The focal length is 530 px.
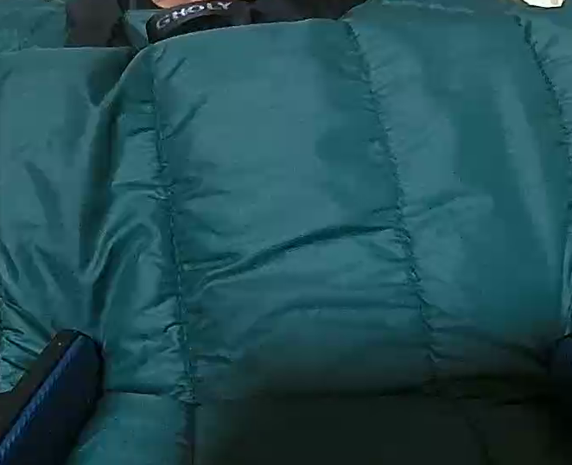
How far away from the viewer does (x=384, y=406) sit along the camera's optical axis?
0.112m

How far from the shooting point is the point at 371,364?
0.113 metres

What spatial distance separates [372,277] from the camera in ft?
0.389

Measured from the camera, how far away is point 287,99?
0.431ft

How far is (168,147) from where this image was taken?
0.435 ft

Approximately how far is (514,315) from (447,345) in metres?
0.018

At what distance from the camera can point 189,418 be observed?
0.112 meters

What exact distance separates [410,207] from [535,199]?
0.032m

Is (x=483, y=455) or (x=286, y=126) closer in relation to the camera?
(x=483, y=455)

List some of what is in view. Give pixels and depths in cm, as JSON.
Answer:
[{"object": "jacket", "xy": [314, 196], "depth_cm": 12.4}]

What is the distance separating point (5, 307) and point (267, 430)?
0.076 meters

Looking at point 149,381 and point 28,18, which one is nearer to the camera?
point 149,381

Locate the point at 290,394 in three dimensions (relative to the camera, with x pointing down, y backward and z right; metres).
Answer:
(0.036, -0.114, 0.001)

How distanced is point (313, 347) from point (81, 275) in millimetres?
59

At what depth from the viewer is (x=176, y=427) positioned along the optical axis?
0.360 ft

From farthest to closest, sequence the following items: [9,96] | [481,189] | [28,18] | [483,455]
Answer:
1. [28,18]
2. [9,96]
3. [481,189]
4. [483,455]

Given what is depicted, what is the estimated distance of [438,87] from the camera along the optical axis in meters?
0.131

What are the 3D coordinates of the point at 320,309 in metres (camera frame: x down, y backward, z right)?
(0.017, -0.117, 0.008)
